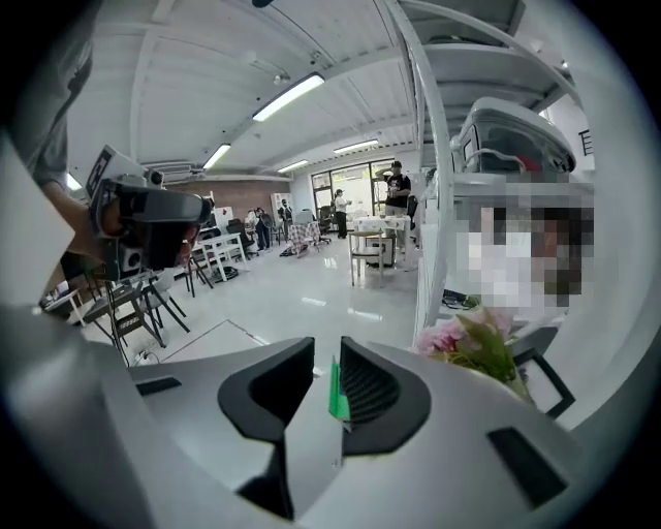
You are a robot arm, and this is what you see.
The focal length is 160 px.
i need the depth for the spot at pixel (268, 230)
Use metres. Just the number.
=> 4.42
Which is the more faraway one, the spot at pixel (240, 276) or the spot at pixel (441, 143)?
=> spot at pixel (240, 276)
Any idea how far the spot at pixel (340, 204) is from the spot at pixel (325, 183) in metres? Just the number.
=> 1.16
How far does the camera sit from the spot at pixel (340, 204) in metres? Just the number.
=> 4.35
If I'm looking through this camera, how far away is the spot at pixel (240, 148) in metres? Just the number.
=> 3.04
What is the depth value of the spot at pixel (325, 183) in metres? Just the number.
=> 4.86
